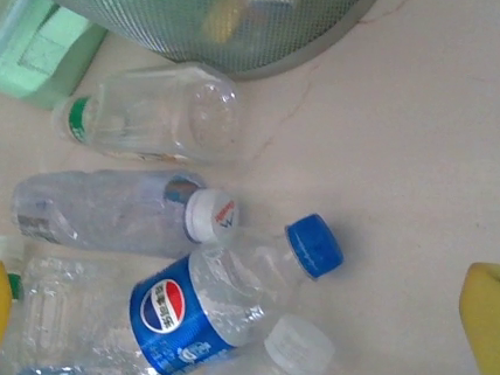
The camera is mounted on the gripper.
If a horizontal line swept down the image from its top edge, which would it touch first, the blue cap at 313,242 or the white cap at 297,345? -> the blue cap
In top-left-origin pixel coordinates, is the y of the white cap at 297,345 minus the y of the blue cap at 313,242 negative or positive? -> positive
